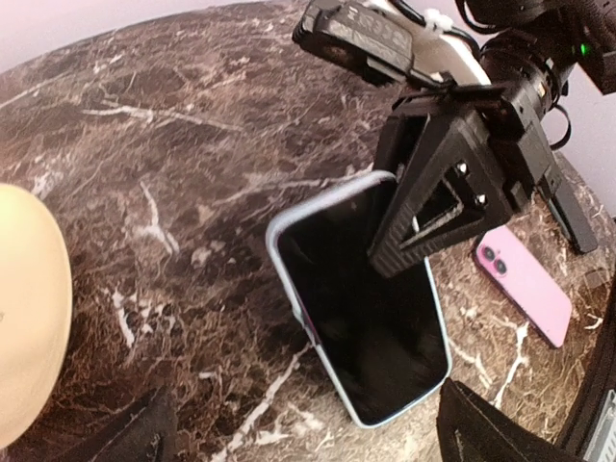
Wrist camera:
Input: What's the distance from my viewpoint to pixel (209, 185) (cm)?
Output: 25.7 cm.
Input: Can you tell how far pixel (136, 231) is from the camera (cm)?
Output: 22.3 cm.
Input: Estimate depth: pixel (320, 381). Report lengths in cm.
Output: 20.2 cm.
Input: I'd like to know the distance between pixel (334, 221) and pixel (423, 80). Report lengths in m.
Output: 0.084 m.
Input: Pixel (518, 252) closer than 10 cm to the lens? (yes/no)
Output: No.
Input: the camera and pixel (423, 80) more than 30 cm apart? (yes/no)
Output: No.
